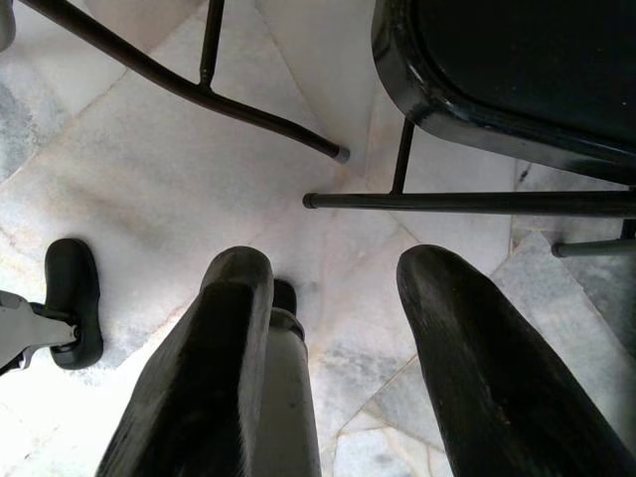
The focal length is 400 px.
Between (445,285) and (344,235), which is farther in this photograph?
(344,235)

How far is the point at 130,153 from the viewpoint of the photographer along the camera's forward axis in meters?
0.62

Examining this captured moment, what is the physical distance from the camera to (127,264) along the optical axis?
2.056ft

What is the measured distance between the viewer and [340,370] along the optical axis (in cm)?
63.8

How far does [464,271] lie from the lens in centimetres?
8.3

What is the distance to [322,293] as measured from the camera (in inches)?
25.00

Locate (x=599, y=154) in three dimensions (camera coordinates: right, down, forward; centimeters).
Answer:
(15.1, -4.3, 21.6)

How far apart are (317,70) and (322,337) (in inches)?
16.49

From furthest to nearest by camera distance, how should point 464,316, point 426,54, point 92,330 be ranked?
point 92,330 > point 426,54 > point 464,316

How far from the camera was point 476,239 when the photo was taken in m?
0.64

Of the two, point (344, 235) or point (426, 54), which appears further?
point (344, 235)

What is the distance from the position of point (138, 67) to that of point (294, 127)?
238 mm

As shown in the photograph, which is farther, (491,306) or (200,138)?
(200,138)

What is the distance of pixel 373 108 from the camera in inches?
24.75

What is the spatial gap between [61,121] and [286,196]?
364 mm

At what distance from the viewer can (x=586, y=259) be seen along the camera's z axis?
65.9 centimetres

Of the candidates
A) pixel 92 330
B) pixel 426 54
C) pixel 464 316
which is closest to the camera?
pixel 464 316

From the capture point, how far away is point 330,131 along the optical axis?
628 mm

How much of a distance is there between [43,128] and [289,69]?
1.278 feet

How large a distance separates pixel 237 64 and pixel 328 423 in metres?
0.58

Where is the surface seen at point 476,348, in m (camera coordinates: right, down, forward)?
(0.025, 0.018, 0.065)

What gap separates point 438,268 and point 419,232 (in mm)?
565

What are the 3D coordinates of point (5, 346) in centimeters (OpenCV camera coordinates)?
(-33.9, 12.1, 43.2)
